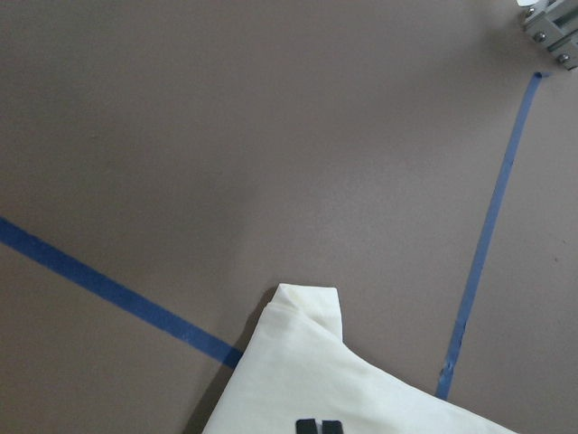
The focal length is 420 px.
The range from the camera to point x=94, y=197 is 226 mm.
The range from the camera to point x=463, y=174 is 330 mm.
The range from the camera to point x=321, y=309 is 255 mm.
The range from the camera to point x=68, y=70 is 236 mm.
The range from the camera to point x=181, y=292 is 231 mm.
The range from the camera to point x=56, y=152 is 224 mm.
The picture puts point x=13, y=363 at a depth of 195 mm.
